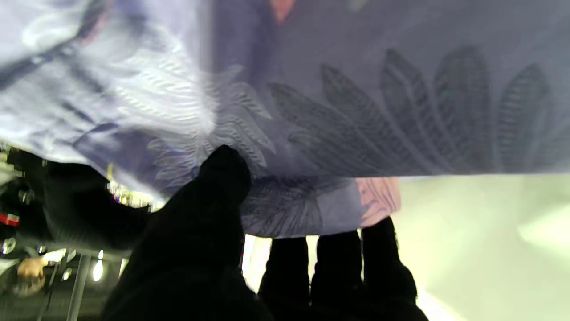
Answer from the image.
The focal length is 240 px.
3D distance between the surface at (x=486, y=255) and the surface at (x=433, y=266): 10.7 cm
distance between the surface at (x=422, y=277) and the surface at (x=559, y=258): 24.5 cm
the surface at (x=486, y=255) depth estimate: 50.6 cm
